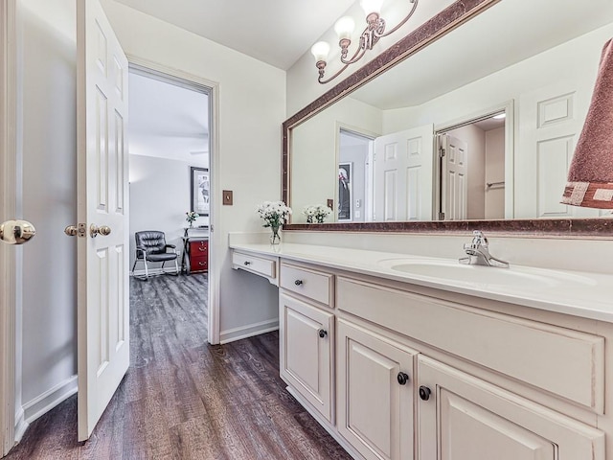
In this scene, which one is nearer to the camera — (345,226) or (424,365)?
(424,365)

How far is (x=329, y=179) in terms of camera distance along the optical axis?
1.99 m

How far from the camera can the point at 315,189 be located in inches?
83.3

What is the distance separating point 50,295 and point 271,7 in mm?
2050

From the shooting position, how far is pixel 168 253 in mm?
5051

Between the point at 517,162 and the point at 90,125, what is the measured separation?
67.1 inches

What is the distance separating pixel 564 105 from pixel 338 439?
4.82 ft

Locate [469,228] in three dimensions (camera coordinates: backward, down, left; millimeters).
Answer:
(-1134, -6, -677)

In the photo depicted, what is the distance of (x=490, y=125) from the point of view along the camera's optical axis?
111cm

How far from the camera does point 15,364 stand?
1142mm

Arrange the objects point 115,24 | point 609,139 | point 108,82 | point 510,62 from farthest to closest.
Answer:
point 115,24, point 108,82, point 510,62, point 609,139

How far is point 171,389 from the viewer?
1494 millimetres

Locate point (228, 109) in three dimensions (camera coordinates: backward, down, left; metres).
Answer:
(-2.12, -0.93, 0.61)

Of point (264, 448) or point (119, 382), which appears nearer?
point (264, 448)

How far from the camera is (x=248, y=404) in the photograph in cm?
137

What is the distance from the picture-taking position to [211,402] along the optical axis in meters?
1.39

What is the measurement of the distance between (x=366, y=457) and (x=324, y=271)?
65cm

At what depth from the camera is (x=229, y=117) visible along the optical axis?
6.97 ft

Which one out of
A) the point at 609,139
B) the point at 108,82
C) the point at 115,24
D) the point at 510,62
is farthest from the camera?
the point at 115,24

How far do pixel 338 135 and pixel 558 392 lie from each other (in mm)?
1701

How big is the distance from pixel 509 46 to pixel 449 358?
117cm

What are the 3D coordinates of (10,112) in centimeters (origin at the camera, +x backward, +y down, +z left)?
(-109, -47, 118)

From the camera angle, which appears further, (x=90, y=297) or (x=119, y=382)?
(x=119, y=382)
